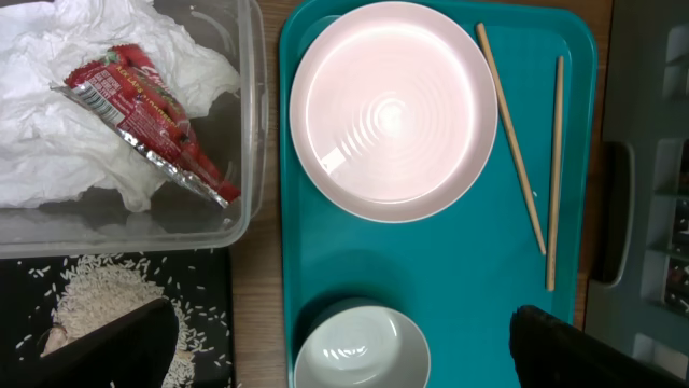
The wooden chopstick at 528,192 has a depth from the camera of 352 millimetres.
Right now, the white bowl at 364,350 is 277 millimetres from the gripper tips.
In the photo, the wooden chopstick at 528,192 is found to the right of the gripper.
